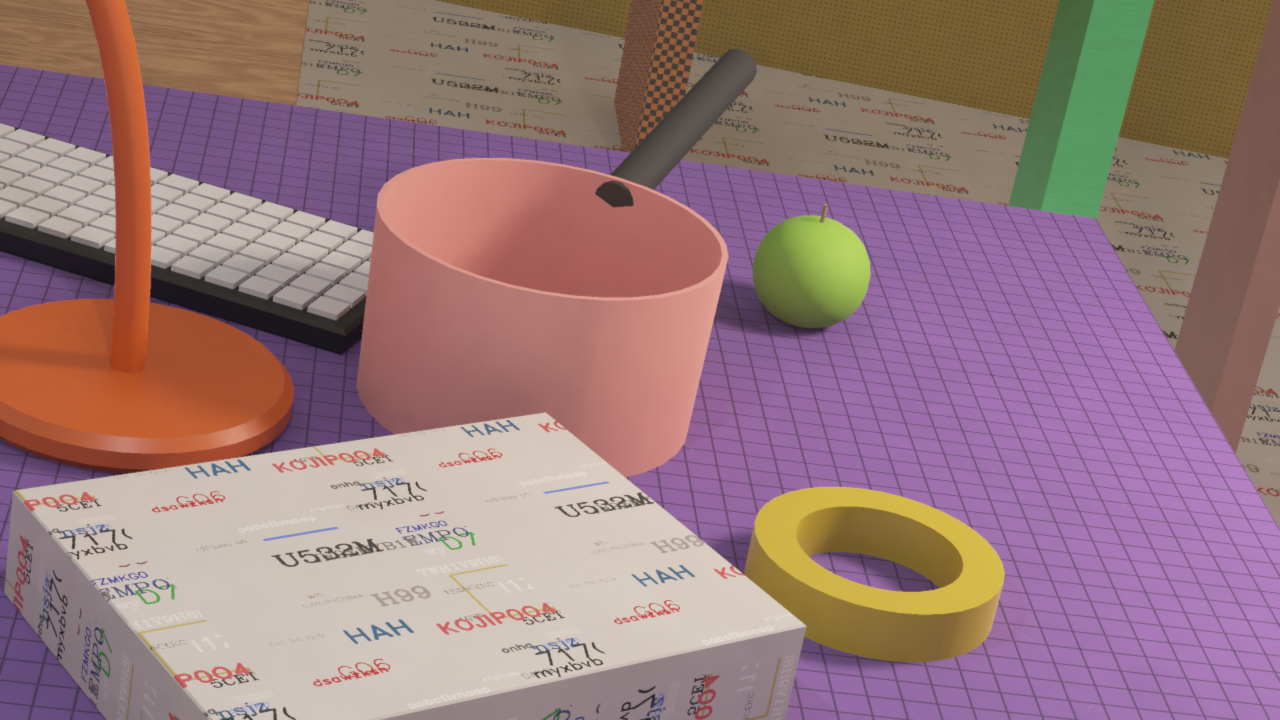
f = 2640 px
> Report the depth value at the surface at (994, 462). Measure in meters.
1.33 meters.
> What is the depth value of the pot near (555, 243)? Measure in meters.
1.35 meters.
> distance from camera to the surface at (275, 602)? Measure in meters.
Estimated at 0.99 meters.
> Compute the depth of the surface at (876, 499) in camera coordinates. Measure in meters.
Maybe 1.22 meters.
> Could you tell me how far apart the pot near (555, 243) and the surface at (876, 499) really are? Measure in meters.
My estimate is 0.24 meters.
> what is distance of the surface at (60, 363) to the camera
Measure in meters.
Depth: 1.21 meters.
> So how far away from us is the surface at (563, 491) in this picture? Measure in meters.
1.12 meters, roughly.
> I need to know if the surface at (709, 279) is closer than 0.5 meters to the camera.
no
